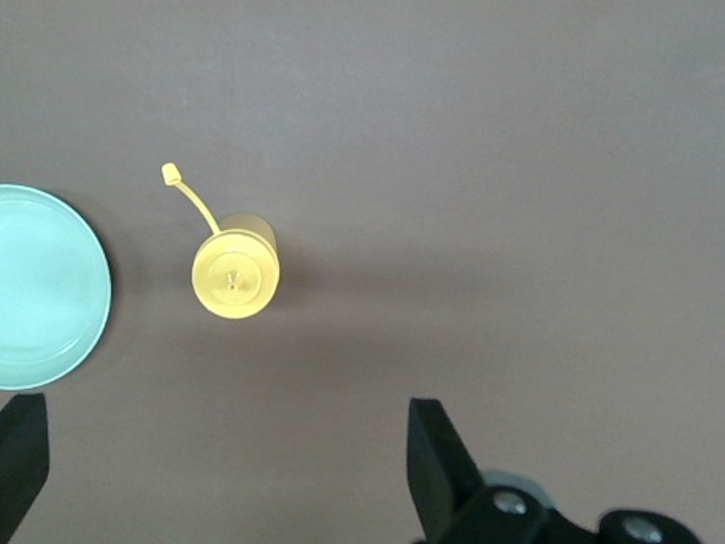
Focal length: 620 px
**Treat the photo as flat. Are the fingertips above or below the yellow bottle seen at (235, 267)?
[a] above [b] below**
b

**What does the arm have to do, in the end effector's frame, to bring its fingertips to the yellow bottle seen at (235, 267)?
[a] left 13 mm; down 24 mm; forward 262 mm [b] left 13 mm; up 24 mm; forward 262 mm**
a

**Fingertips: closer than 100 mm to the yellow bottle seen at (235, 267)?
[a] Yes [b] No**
b

